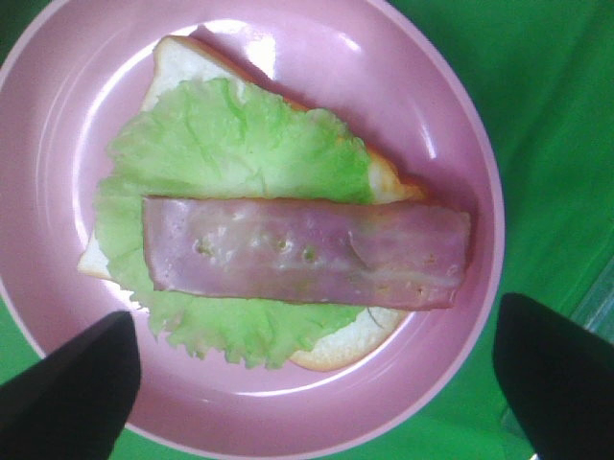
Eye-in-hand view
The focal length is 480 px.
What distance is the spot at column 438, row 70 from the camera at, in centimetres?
15.5 centimetres

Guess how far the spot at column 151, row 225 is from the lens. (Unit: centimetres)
18.9 centimetres

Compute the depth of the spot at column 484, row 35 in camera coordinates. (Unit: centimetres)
18.2 centimetres

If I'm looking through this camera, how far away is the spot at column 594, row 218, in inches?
7.7 inches

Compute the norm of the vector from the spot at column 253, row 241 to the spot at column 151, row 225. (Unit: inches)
1.6 inches

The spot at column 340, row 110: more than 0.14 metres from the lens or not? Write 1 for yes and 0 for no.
1

